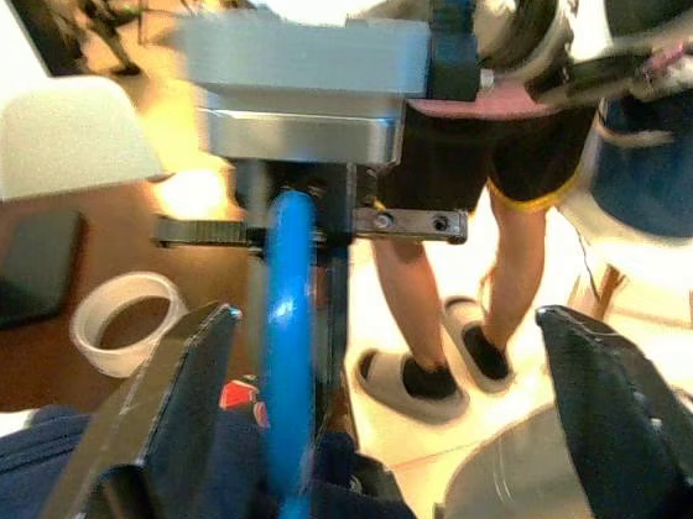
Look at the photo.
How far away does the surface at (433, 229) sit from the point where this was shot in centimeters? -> 16 centimeters.
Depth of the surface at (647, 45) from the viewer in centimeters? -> 25 centimeters.
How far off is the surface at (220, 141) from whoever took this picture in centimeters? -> 12 centimeters.
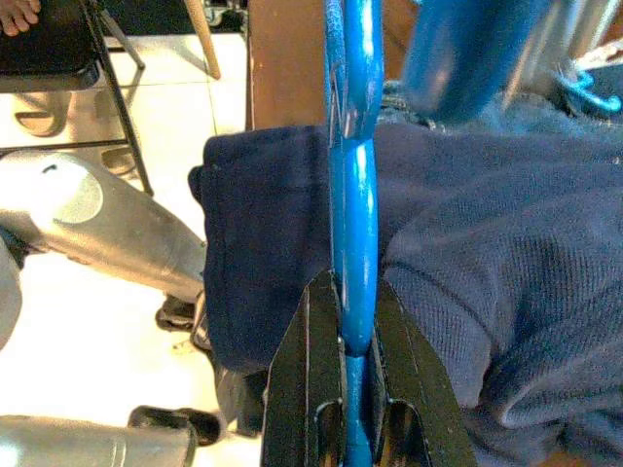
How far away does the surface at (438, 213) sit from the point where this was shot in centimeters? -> 15 centimeters.
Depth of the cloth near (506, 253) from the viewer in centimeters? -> 13 centimeters.
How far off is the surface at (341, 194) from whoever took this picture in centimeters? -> 8 centimeters.
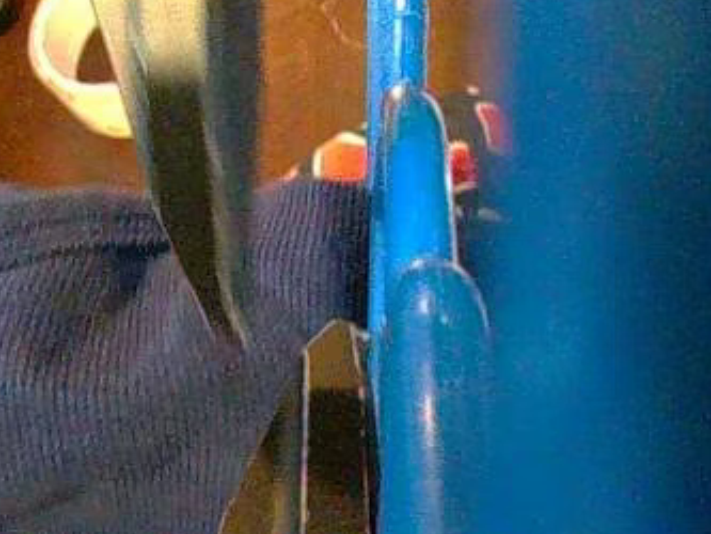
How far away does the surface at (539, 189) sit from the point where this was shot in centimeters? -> 7 centimeters.
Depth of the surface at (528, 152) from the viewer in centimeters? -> 7 centimeters.
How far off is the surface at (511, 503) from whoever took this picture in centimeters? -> 6 centimeters.
